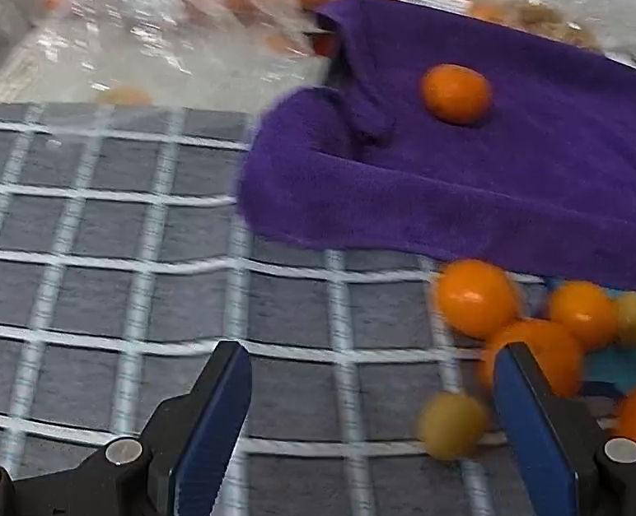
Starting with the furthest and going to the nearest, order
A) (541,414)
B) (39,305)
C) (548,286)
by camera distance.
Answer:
(548,286) > (39,305) > (541,414)

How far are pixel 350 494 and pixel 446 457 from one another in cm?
3.6

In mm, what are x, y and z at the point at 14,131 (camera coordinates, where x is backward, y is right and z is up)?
(-238, -170, 66)

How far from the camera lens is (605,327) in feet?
0.628

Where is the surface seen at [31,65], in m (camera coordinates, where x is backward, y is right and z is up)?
(-0.260, -0.180, 0.113)

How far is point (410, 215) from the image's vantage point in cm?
21.5

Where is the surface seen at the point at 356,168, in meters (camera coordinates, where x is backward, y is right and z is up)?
(-0.208, 0.016, 0.037)

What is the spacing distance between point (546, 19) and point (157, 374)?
1.338ft

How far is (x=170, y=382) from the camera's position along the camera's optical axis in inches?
7.08

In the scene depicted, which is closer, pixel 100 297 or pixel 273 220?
pixel 100 297

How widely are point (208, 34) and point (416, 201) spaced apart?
0.580ft

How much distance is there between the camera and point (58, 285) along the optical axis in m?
0.198

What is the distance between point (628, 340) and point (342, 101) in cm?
18.2

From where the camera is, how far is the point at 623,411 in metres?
0.172

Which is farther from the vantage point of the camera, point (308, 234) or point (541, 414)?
point (308, 234)

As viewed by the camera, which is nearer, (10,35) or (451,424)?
(451,424)

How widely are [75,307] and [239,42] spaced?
7.38 inches

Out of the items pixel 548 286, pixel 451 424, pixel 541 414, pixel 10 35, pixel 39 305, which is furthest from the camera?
pixel 10 35

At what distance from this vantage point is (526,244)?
0.709 feet

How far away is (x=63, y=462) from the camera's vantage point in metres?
0.154

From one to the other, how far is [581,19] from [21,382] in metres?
0.469

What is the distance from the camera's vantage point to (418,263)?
227 millimetres

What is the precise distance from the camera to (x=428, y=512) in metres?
0.157
